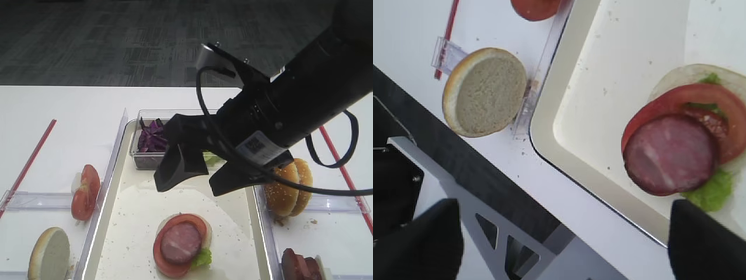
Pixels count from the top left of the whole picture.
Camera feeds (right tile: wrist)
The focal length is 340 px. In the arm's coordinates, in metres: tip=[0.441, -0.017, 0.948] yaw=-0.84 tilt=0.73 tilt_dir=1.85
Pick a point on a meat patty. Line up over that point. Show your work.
Meat patty: at (669, 154)
Going straight down, the gripper lands at: (690, 170)
Error right in the image ≈ -0.013 m
Error up in the image ≈ 0.009 m
Image right, in the arm's axes = (cos(yaw), sin(yaw)) = (cos(-0.84), sin(-0.84)) = (0.667, -0.745)
Image up, in the arm's axes = (-sin(yaw), cos(yaw)) = (0.745, 0.667)
Move = error right × image right + error up × image up = -0.013 × (0.667, -0.745) + 0.009 × (0.745, 0.667) = (-0.002, 0.016) m
New position = tip + move = (0.441, -0.017) + (-0.002, 0.016) = (0.439, -0.001) m
Distance to move = √((-0.002)² + 0.016²) = 0.016 m
Lined up before moving (within 0.02 m)? 0.016 < 0.02, so yes
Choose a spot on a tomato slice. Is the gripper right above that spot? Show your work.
Tomato slice: at (722, 117)
Going straight down, the gripper lands at: (690, 170)
Error right in the image ≈ 0.013 m
Error up in the image ≈ 0.034 m
Image right, in the arm's axes = (cos(yaw), sin(yaw)) = (cos(-0.84), sin(-0.84)) = (0.667, -0.745)
Image up, in the arm's axes = (-sin(yaw), cos(yaw)) = (0.745, 0.667)
Move = error right × image right + error up × image up = 0.013 × (0.667, -0.745) + 0.034 × (0.745, 0.667) = (0.034, 0.013) m
New position = tip + move = (0.441, -0.017) + (0.034, 0.013) = (0.475, -0.004) m
Distance to move = √(0.034² + 0.013²) = 0.036 m
Lined up (within 0.02 m)? 0.036 ≥ 0.02, so no
